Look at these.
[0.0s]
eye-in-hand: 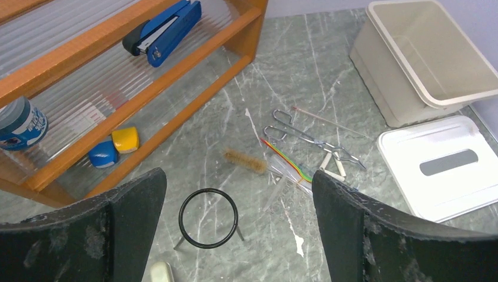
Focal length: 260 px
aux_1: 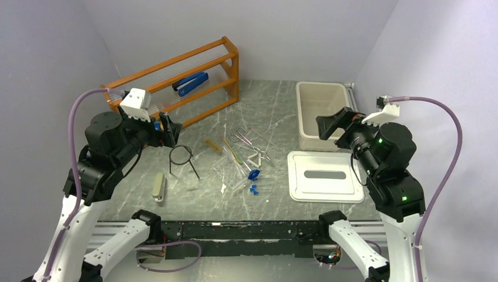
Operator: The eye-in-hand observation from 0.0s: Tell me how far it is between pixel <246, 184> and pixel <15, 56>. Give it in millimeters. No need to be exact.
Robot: ~384 mm
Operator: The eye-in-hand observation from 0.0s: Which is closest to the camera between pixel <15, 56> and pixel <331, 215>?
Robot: Pixel <331, 215>
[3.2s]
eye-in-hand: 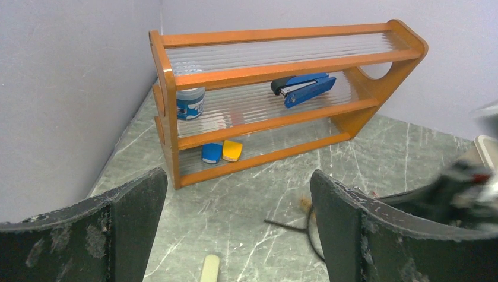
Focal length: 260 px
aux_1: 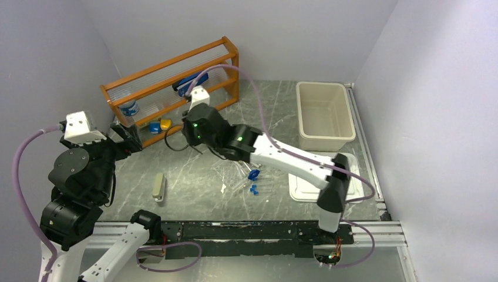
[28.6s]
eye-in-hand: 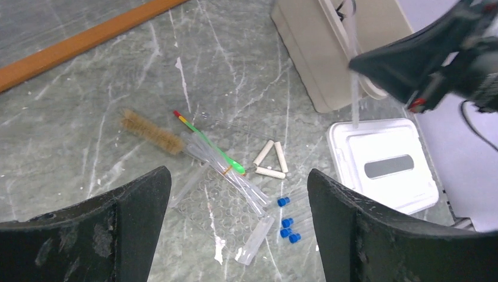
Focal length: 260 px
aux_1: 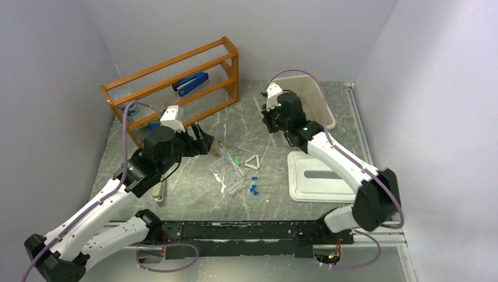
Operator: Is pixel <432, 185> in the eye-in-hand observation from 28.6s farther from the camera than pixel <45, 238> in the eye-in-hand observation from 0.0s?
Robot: Yes
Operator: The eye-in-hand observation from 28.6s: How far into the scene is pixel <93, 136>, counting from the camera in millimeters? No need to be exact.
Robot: ~335 mm
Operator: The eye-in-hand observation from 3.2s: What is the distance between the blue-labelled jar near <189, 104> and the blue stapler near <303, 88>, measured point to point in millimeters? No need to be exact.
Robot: ~240 mm
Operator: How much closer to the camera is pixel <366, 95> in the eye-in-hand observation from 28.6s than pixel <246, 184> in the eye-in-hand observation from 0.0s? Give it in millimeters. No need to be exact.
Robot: 110 mm
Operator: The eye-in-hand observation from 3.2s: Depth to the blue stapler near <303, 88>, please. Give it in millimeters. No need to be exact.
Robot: ~533 mm
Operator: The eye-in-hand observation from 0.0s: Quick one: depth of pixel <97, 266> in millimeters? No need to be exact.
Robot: ~82 mm
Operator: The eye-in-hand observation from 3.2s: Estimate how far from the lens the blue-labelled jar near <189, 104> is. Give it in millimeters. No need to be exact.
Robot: ~432 mm
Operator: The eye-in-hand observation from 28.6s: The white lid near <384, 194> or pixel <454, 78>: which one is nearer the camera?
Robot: Pixel <454, 78>
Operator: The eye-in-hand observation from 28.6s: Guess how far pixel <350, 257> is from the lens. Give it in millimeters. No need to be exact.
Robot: ~86 mm
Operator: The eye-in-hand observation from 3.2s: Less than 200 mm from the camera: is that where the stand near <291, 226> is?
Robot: No
